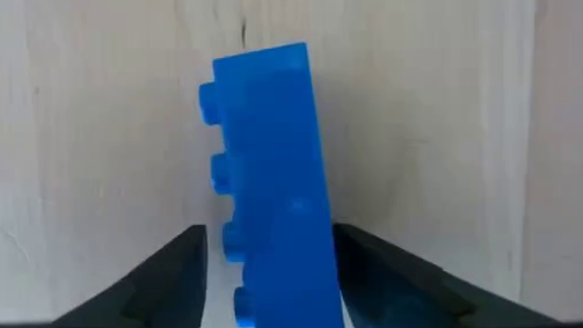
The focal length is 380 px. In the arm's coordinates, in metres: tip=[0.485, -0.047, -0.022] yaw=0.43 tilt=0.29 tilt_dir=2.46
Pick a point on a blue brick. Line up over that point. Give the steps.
Blue brick: pixel (272, 195)
Where the gripper would land: (273, 244)
Gap right in the picture ≈ 0.001 m
Gap up in the picture ≈ 0.018 m
Picture right, in the arm's axes = (cos(yaw), sin(yaw)) = (cos(0.43), sin(0.43)) = (0.909, 0.417)
Picture up, in the arm's axes = (-sin(yaw), cos(yaw)) = (-0.417, 0.909)
Move = gap right × picture right + gap up × picture up = 0.001 × (0.909, 0.417) + 0.018 × (-0.417, 0.909) = (-0.007, 0.017) m
New position = tip + move = (0.485, -0.047) + (-0.007, 0.017) = (0.478, -0.030) m
Distance to move = √((-0.007)² + 0.017²) = 0.018 m
Lined up to begin with (within 0.02 m)? 0.018 < 0.02, so yes
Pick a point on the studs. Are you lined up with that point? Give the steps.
Studs: pixel (235, 242)
Where the gripper would land: (273, 244)
Gap right in the picture ≈ -0.007 m
Gap up in the picture ≈ 0.009 m
Picture right, in the arm's axes = (cos(yaw), sin(yaw)) = (cos(0.43), sin(0.43)) = (0.909, 0.417)
Picture up, in the arm's axes = (-sin(yaw), cos(yaw)) = (-0.417, 0.909)
Move = gap right × picture right + gap up × picture up = -0.007 × (0.909, 0.417) + 0.009 × (-0.417, 0.909) = (-0.010, 0.005) m
New position = tip + move = (0.485, -0.047) + (-0.010, 0.005) = (0.475, -0.042) m
Distance to move = √((-0.010)² + 0.005²) = 0.011 m
Lined up (within 0.02 m)? 0.011 < 0.02, so yes
